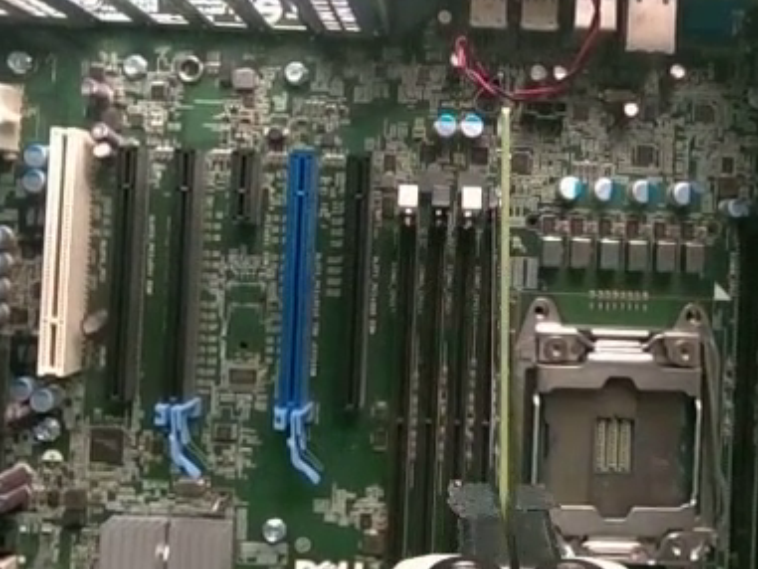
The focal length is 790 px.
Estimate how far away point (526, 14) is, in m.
0.28
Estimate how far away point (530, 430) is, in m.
0.28
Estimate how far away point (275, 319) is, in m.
0.28
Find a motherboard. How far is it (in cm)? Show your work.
Position in the image: (309, 285)
Opposite edges: (10, 355), (735, 319)
Apparent span = √((735 - 10)² + (355 - 319)²) = 726 px
Physical span ≈ 26.3 cm
Distance = focal length × physical span / apparent span = 790 × 26.3 / 726 = 28.6 cm
